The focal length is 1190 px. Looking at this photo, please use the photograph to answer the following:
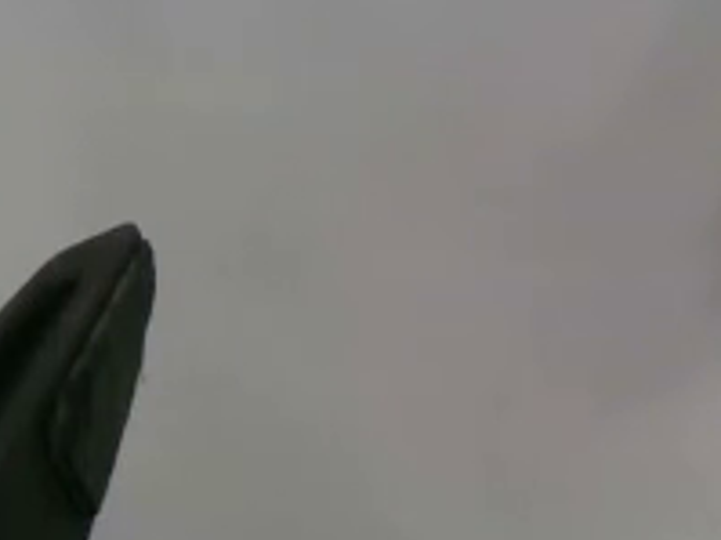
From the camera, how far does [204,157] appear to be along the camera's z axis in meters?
0.33

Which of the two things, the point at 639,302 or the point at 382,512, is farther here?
the point at 382,512

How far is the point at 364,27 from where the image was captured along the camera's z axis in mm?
274

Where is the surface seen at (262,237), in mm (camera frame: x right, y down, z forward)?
(-26, -8, 334)

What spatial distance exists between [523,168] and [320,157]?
0.06 metres

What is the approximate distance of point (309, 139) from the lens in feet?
0.99

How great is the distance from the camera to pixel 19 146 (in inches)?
14.24

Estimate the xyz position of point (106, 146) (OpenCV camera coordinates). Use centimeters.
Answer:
(-6.9, -3.4, 34.3)

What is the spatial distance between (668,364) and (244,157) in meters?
0.12

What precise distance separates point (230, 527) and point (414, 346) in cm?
14.4

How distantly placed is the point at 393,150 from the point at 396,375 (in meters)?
0.08

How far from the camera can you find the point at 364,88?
28.4 centimetres

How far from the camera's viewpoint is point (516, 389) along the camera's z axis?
1.056 ft

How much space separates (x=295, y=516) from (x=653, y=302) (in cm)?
18.0

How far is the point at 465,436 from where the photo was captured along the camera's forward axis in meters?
0.34

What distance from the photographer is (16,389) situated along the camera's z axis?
0.10 m

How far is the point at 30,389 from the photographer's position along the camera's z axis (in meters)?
0.10

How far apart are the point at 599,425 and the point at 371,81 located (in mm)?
111

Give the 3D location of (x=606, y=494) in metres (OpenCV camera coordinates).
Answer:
(0.070, 0.064, 0.330)
